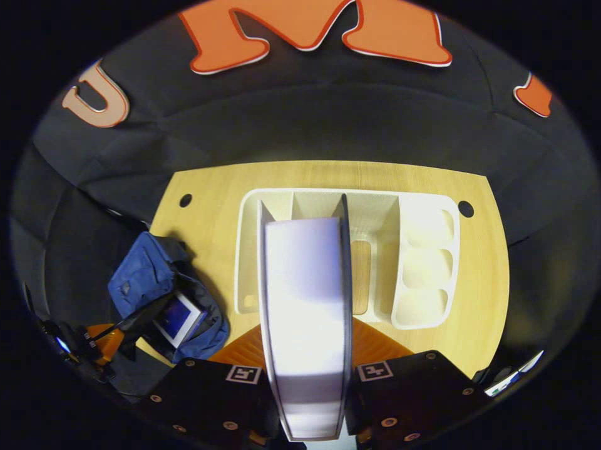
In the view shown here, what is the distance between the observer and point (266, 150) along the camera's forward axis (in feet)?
1.566

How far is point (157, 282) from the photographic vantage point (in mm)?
354

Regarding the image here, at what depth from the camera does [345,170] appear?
50.5 cm

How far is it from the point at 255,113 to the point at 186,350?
612mm

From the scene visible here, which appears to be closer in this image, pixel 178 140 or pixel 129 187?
pixel 178 140

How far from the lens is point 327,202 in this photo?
0.980ft

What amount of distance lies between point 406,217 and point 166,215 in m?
0.661

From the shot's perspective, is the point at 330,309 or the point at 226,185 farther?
the point at 226,185

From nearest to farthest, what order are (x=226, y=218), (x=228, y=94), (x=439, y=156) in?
1. (x=228, y=94)
2. (x=439, y=156)
3. (x=226, y=218)

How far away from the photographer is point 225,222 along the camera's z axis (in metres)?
0.507

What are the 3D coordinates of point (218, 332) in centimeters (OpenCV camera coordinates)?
(-19.0, 27.6, 38.6)

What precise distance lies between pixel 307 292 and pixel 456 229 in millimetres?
276

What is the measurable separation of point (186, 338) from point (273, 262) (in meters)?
0.457

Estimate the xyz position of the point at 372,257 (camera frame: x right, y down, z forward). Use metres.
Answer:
(0.149, 0.074, 0.403)

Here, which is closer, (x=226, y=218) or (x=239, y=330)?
(x=239, y=330)

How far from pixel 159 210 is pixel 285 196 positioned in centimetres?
54.7

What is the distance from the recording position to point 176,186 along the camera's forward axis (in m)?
0.614

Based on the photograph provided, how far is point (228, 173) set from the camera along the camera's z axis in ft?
1.895

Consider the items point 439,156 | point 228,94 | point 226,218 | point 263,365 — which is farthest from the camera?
point 226,218

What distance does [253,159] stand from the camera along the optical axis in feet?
1.736

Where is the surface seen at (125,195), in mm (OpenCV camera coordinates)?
(-687, -159, 584)

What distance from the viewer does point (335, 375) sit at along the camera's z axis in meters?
0.072

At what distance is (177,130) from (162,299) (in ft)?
1.431
